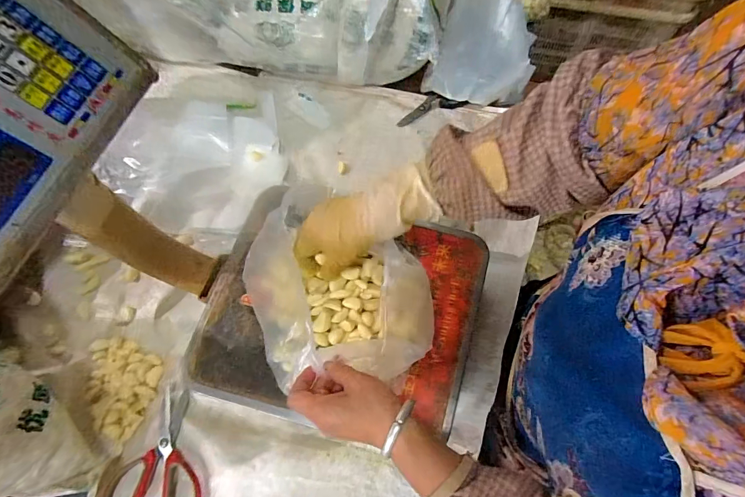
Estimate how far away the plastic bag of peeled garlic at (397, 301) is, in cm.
45.5
